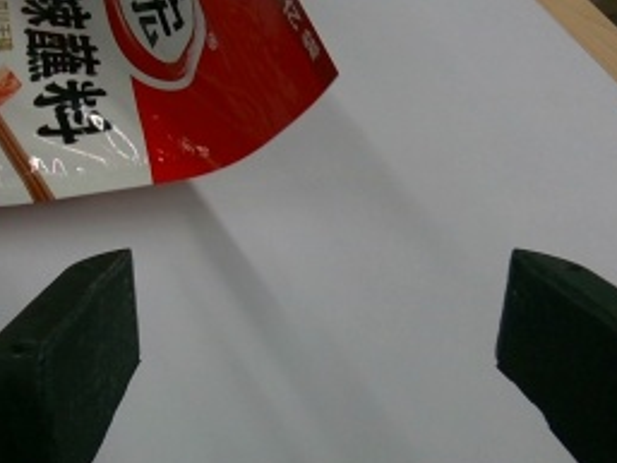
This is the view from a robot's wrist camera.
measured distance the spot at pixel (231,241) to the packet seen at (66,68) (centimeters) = 10
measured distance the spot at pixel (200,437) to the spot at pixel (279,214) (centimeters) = 10
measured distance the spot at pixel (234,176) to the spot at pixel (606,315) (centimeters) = 18
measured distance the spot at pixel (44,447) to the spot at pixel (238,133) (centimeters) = 14
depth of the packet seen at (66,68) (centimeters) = 20
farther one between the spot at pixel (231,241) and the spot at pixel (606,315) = spot at pixel (231,241)
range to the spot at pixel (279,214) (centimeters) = 23
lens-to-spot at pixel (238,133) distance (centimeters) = 19
